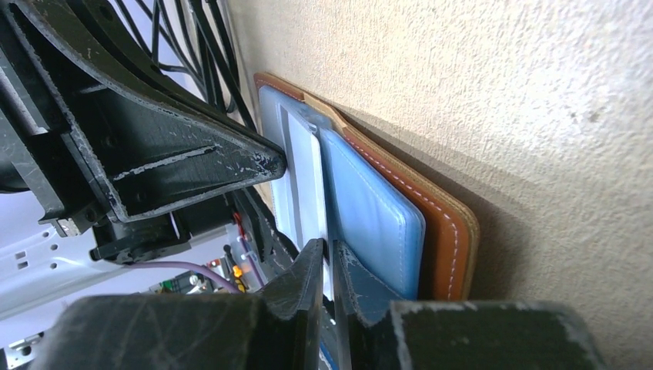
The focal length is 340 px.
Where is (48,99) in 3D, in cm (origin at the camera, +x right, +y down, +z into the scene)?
(-11.6, -3.7, 13.5)

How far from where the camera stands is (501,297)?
0.08 m

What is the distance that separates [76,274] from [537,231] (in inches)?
16.19

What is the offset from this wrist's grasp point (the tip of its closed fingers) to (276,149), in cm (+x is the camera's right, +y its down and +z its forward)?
(-2.7, -4.7, 2.4)

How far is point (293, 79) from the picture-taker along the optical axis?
0.503ft

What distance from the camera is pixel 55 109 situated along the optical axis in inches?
5.38

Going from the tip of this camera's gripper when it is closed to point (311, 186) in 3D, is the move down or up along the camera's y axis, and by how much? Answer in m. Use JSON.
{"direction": "up", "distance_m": 0.028}

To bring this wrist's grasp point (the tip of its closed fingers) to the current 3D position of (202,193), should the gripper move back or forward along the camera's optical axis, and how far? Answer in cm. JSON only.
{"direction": "forward", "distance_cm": 2.0}

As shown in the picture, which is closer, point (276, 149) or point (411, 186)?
point (411, 186)

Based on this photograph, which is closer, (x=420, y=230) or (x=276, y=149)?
(x=420, y=230)

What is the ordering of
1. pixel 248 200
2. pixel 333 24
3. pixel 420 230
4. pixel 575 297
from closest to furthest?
pixel 575 297
pixel 420 230
pixel 333 24
pixel 248 200

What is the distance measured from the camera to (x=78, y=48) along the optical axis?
13.2cm

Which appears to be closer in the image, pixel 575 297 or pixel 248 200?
pixel 575 297

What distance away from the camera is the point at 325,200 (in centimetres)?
13.7

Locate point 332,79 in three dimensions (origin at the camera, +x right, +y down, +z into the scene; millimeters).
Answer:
(0, -40, 122)

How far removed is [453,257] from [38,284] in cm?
41.2

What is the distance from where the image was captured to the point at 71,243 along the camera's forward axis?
0.33m

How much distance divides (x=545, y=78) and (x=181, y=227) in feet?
1.29

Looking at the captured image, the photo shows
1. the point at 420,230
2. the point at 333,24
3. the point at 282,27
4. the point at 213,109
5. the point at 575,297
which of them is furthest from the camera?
the point at 213,109

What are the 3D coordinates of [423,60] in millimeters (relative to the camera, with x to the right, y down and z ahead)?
(22, -31, 80)

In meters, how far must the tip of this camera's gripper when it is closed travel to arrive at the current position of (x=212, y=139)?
0.08

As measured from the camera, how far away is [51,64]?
0.438 ft

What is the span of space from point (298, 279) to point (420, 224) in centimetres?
3.7

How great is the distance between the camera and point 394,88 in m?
0.09

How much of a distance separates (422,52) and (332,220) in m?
0.08

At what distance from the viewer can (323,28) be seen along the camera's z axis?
11.6cm

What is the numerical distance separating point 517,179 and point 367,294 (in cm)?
4.3
